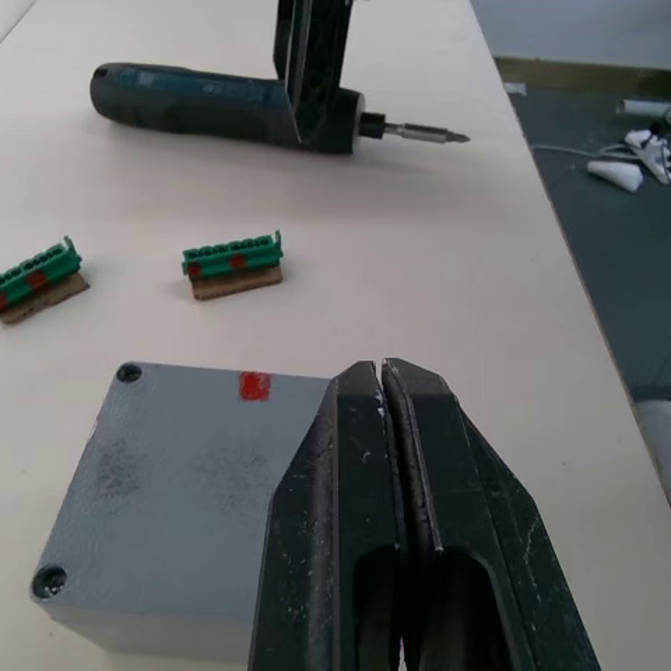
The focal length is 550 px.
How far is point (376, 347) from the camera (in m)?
0.23
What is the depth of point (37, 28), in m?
0.40
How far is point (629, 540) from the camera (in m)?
0.18
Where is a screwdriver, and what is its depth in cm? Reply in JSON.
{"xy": [165, 98], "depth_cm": 29.7}
